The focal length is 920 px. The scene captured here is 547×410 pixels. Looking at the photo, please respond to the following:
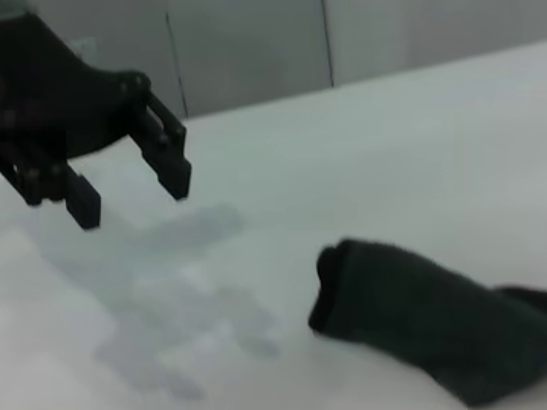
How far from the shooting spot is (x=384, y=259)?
0.464 metres

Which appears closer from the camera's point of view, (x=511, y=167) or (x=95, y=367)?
(x=95, y=367)

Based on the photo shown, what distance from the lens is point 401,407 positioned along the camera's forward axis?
425mm

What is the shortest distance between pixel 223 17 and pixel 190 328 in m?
1.703

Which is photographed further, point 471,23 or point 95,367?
point 471,23

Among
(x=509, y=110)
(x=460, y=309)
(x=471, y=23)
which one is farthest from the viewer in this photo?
(x=471, y=23)

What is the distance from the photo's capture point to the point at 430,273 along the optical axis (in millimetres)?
450

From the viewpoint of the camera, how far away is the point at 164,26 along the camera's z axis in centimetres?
214.0

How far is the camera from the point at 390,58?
1699mm

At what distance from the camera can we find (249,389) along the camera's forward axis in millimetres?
448

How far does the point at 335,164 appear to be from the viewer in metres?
0.672

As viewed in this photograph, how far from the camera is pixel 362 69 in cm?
187.4

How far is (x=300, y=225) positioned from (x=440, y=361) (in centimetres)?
17.8

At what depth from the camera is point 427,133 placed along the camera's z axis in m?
0.703

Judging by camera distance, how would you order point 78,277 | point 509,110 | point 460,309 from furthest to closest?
point 509,110, point 78,277, point 460,309

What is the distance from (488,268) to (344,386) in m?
0.129

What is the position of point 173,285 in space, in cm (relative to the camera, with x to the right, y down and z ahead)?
(-5.9, 4.7, 54.3)

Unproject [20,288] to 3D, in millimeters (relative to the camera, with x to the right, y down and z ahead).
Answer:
(-153, 51, 559)

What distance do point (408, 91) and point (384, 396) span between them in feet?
1.329

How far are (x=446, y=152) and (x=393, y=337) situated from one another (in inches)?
9.78

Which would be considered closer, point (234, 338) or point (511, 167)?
point (234, 338)

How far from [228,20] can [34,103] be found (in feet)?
5.742

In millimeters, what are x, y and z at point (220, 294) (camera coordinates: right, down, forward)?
(-30, 51, 529)
